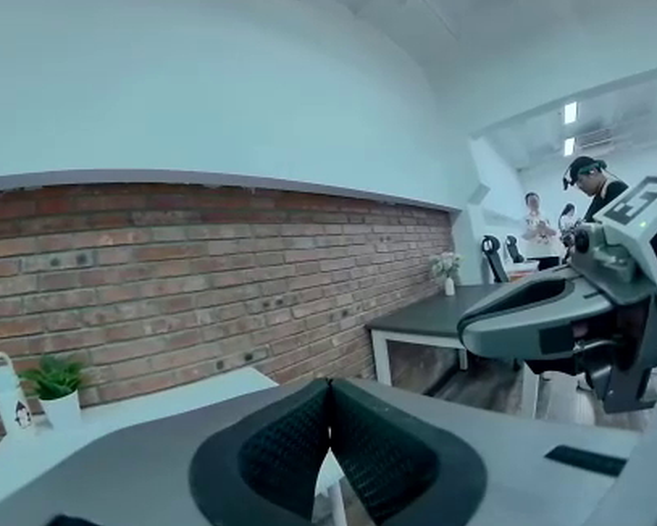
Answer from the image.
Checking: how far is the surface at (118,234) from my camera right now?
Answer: 2.1 feet
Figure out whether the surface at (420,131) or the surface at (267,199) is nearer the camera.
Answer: The surface at (267,199)
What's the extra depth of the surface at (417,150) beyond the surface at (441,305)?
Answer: 0.9 feet
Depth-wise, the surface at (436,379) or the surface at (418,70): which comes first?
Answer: The surface at (436,379)
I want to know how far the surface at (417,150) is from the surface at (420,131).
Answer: 0.9 feet
